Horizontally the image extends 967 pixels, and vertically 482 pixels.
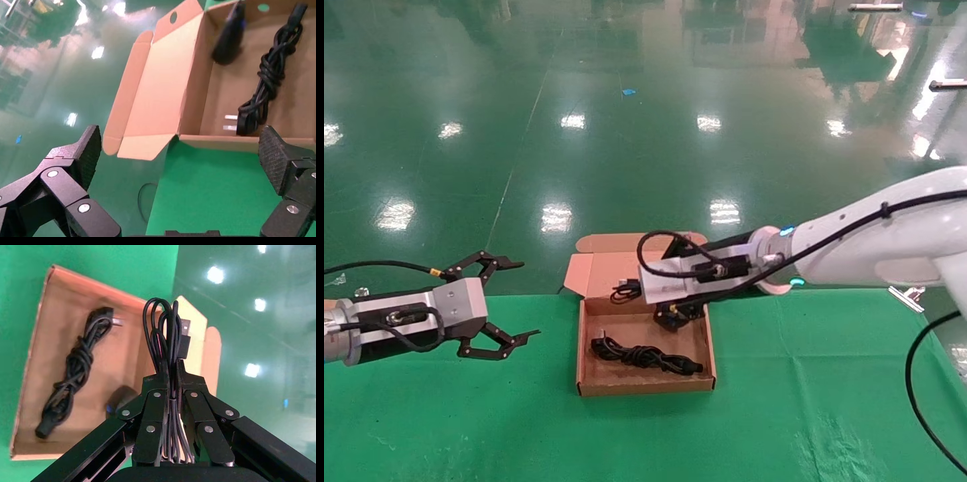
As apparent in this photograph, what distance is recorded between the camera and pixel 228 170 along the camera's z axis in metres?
0.35

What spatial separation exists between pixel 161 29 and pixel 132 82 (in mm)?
133

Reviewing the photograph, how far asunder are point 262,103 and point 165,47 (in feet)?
0.81

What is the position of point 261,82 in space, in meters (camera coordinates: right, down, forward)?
(0.144, -0.051, 0.340)

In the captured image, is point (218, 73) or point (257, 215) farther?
point (218, 73)

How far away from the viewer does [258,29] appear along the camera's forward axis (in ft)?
1.33

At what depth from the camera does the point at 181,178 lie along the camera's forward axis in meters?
0.39

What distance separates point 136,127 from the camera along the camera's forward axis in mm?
478

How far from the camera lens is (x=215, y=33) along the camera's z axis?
17.58 inches

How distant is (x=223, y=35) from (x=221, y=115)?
130 mm

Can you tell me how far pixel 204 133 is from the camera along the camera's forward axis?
1.305 feet

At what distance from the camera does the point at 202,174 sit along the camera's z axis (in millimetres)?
376

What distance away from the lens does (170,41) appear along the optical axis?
0.49 metres

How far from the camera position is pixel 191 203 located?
0.37 m

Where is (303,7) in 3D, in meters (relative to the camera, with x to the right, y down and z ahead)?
(0.198, -0.151, 0.330)

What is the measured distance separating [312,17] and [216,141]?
0.781 ft

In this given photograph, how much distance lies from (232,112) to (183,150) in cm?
10.0

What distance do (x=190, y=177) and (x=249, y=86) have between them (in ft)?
0.55

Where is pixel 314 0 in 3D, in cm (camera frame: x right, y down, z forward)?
(22.1, -16.7, 34.2)
